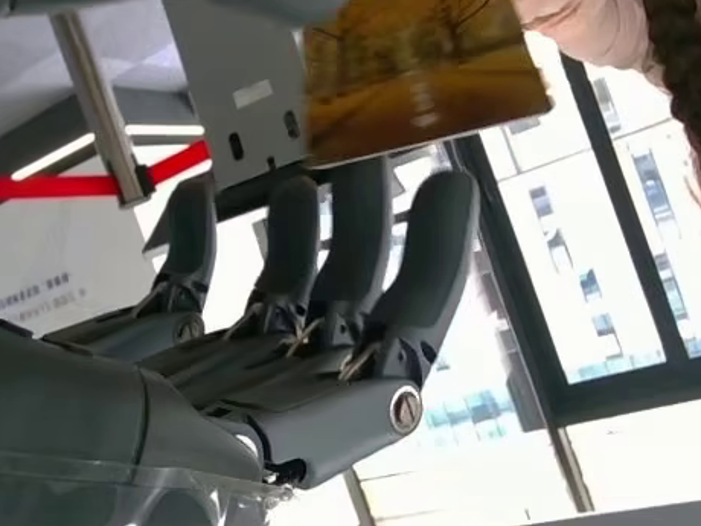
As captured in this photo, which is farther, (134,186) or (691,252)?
(691,252)

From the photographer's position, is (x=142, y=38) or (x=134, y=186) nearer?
(x=134, y=186)

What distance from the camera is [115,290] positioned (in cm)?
302.7

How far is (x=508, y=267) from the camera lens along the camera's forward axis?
3.380m

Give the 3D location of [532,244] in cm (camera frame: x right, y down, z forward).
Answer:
(92.5, -9.6, 334.0)

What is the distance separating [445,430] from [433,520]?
51.8 centimetres

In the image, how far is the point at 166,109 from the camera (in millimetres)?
3602

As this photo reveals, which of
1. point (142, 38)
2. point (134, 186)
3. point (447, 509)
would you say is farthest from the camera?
point (447, 509)

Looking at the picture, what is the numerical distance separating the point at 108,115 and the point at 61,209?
6.208 ft

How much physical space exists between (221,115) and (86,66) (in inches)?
19.69

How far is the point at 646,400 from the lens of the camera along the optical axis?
10.623 feet

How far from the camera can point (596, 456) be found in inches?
131.51

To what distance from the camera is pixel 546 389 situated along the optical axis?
338.7 cm

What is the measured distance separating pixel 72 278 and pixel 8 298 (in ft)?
1.279

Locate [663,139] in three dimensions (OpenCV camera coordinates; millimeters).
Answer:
(1495, -591, 3104)

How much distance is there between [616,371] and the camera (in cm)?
327.6

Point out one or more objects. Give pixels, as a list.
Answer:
- card (419, 52)

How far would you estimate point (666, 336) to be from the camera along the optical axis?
10.464 ft
